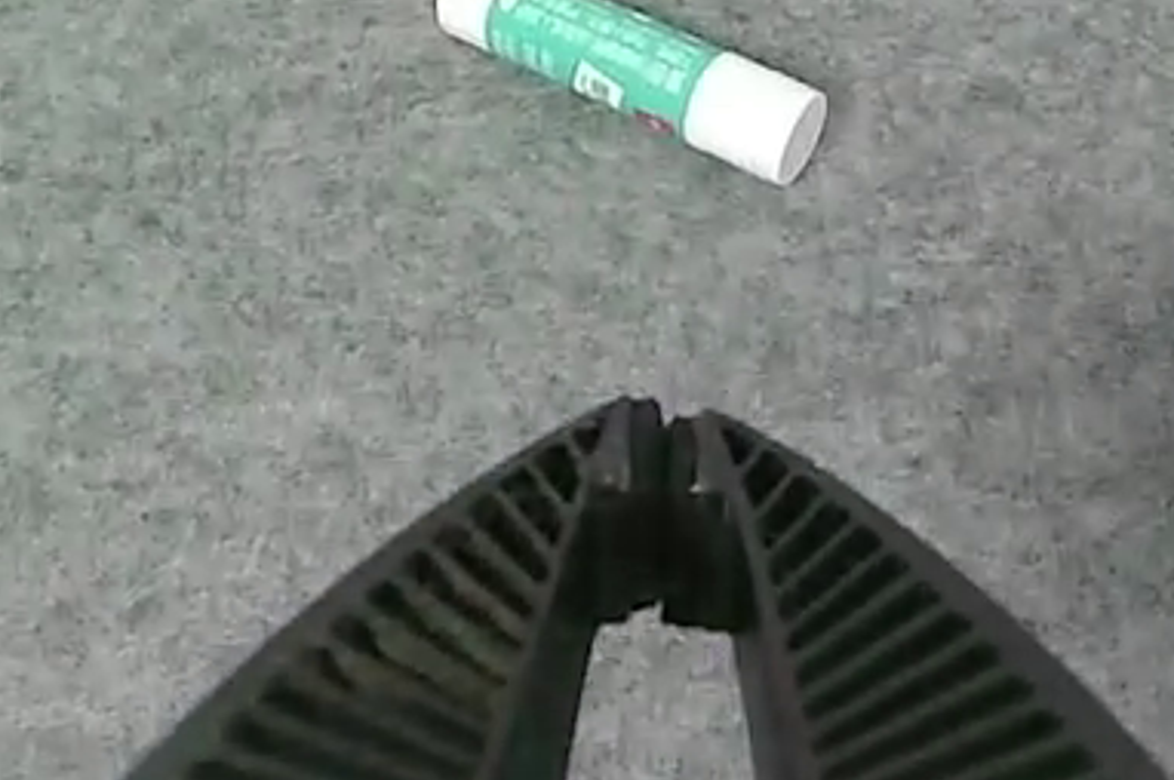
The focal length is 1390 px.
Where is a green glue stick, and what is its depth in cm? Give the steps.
Pixel: (634, 66)
Opposite edges: (609, 107), (649, 17)
Size in pixels = sqrt((649 - 609)**2 + (107 - 17)**2) = 98 px
True size ~ 2.0 cm
Distance = focal length * true size / size in pixels = 1390 * 2.0 / 98 = 28.4 cm
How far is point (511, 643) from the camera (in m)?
0.101
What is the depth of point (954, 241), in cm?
26.8
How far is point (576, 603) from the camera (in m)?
0.113
